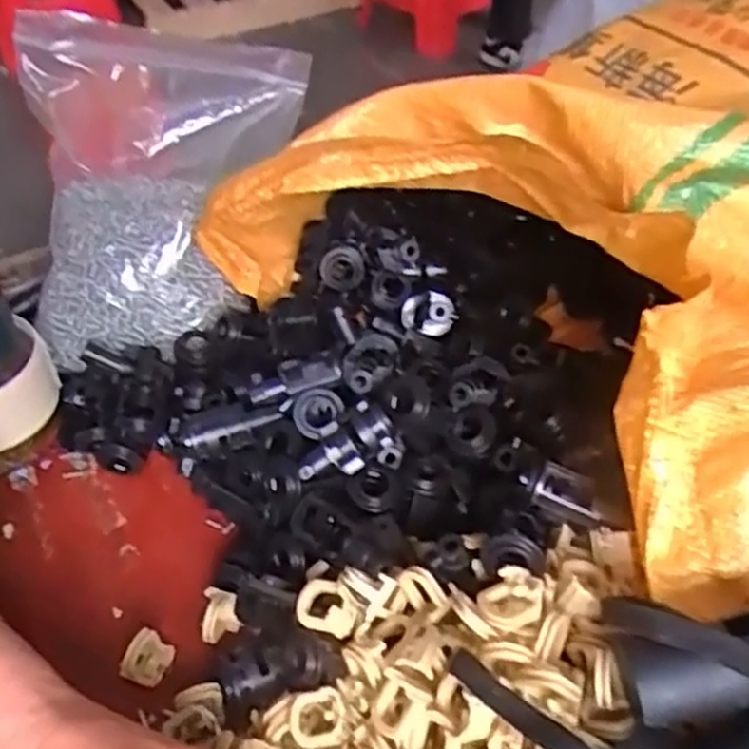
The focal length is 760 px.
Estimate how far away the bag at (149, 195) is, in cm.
45.1
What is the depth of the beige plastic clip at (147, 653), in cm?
36.2
